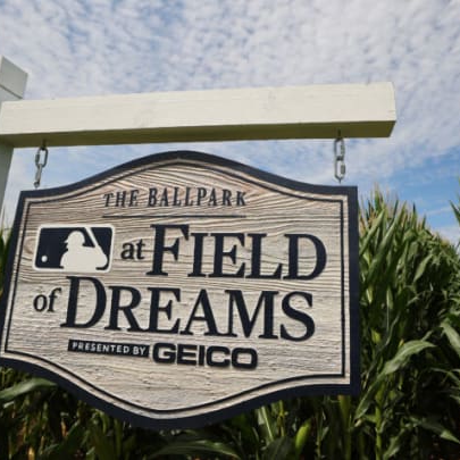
* **distance from camera to the mlb logo:** 1.37 m
* **depth of the point at (82, 223):** 1.38 m
* **the hanging sign seen at (185, 291) camera range:** 1.27 m
* **the point at (276, 332) depth:** 1.20 m
* **the point at (346, 364) distance to camera:** 1.15 m
